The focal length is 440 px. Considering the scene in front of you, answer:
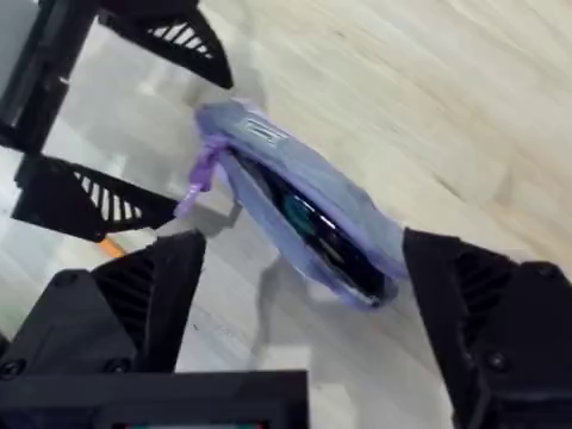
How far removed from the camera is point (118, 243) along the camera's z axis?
0.43 metres

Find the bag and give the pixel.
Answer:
(297, 204)

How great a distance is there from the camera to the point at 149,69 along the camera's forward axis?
0.44 metres

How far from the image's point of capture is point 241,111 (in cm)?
36.2

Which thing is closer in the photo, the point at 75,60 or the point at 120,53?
the point at 75,60

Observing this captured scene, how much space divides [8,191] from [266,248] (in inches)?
10.66

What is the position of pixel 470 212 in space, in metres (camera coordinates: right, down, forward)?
(0.163, -0.002, 0.381)

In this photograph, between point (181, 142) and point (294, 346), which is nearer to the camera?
point (294, 346)

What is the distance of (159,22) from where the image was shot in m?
0.28

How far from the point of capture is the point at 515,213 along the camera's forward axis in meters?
0.38

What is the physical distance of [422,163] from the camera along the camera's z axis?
0.39m

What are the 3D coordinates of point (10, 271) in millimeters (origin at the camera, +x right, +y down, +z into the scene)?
(-271, 56, 440)

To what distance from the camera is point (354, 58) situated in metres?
0.41

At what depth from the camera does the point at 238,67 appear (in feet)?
1.40

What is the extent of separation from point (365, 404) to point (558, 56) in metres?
0.35

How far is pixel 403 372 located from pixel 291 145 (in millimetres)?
217

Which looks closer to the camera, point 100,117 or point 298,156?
point 298,156

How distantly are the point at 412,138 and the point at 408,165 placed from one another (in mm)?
25
